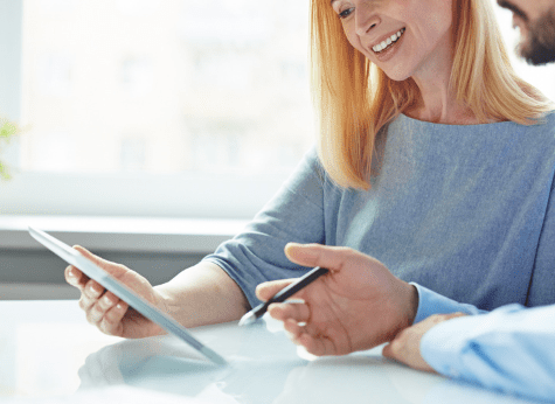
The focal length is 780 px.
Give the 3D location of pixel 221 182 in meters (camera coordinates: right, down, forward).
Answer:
(-0.16, -0.05, 2.20)

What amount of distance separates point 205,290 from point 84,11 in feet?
4.02

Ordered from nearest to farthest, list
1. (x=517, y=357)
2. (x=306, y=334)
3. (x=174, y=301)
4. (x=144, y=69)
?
(x=517, y=357)
(x=306, y=334)
(x=174, y=301)
(x=144, y=69)

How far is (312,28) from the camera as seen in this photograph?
1543 millimetres

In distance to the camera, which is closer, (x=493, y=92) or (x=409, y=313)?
(x=409, y=313)

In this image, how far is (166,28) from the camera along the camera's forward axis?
7.16 ft

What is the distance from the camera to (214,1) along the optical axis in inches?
86.2

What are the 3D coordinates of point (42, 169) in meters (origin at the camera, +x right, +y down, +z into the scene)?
(-0.67, -0.09, 2.20)

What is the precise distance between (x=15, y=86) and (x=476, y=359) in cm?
172

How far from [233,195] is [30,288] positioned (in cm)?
62

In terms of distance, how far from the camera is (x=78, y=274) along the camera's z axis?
1.08 metres

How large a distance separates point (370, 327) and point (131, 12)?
1463mm

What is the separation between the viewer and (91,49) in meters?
2.18

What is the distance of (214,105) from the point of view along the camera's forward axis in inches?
86.8

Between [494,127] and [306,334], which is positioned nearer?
[306,334]

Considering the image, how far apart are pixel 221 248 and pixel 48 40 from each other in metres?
1.08

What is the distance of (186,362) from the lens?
3.08 feet

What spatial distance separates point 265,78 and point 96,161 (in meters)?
0.54

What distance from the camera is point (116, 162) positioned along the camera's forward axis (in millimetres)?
2220

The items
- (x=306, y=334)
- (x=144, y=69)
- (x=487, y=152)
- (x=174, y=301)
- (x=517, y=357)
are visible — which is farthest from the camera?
(x=144, y=69)

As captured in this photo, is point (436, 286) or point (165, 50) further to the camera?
point (165, 50)

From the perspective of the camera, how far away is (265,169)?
225cm

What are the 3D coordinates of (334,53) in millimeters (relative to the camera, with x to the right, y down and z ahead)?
(114, -298, 1545)
